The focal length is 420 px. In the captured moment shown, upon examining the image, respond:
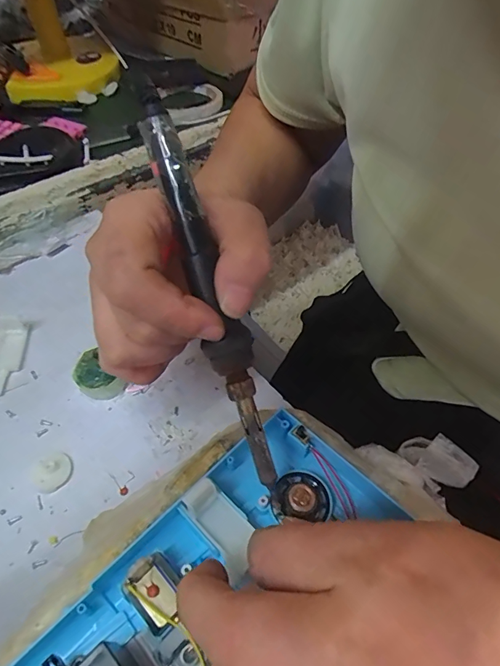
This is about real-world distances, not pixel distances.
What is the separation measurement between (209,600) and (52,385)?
0.658 ft

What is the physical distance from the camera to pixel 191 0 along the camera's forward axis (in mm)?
567

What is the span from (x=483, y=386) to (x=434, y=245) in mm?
112

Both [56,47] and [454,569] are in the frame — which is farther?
[56,47]

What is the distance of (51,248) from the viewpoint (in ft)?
1.191

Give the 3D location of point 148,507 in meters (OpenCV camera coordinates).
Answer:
(-0.048, 0.083, 0.198)

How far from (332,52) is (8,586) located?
0.333m

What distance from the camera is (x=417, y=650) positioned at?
11.8cm

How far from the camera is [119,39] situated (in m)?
0.599

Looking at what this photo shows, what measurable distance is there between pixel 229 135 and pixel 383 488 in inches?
11.18

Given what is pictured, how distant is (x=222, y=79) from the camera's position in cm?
60.0

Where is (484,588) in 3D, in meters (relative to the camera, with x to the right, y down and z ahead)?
(0.071, 0.078, 0.127)

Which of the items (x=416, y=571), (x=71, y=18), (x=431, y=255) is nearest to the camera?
(x=416, y=571)

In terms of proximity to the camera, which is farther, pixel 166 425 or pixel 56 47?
pixel 56 47

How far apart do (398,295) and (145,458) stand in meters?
0.181

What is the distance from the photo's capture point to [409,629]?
12.0cm

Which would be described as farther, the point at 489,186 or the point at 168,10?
the point at 168,10

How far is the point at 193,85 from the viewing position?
22.17 inches

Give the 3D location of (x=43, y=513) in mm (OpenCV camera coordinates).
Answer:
(-116, 101, 234)

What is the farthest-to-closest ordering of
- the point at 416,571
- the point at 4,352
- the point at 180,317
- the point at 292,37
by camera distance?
the point at 4,352
the point at 292,37
the point at 180,317
the point at 416,571

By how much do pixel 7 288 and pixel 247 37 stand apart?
487 mm

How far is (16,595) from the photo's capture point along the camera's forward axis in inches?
8.18

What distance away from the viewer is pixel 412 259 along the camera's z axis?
0.746 feet
